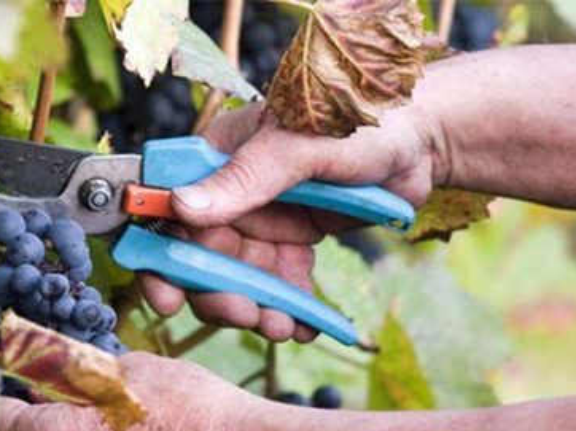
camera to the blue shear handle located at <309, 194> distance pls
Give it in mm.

1210 mm, roughly.

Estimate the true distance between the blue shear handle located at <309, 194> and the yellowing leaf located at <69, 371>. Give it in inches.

That's roughly 10.5 in.

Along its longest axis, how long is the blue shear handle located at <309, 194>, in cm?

It's about 12.1 cm long.

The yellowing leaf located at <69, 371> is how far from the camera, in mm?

Looks like 972 mm.

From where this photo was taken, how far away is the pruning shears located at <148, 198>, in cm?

Close to 116.3 cm.

